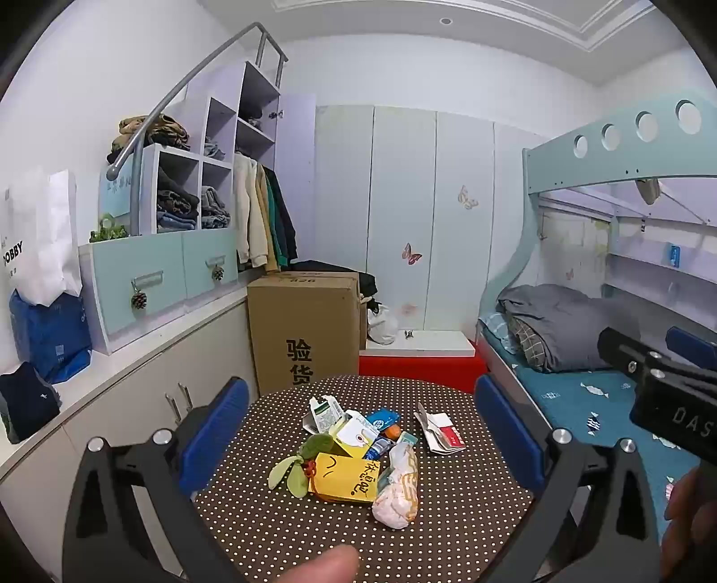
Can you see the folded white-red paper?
yes
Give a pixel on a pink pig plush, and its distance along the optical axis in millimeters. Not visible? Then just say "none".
none
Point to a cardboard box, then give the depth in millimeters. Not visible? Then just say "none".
(304, 332), 1087 mm
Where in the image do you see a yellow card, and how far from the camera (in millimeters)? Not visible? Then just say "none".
(345, 477), 305 mm
